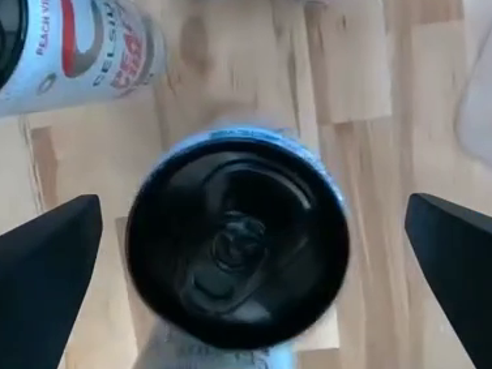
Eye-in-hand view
Please tell me the depth of the soda can at pixel <239, 253> as seen from the camera. [inches] Just the number.

4

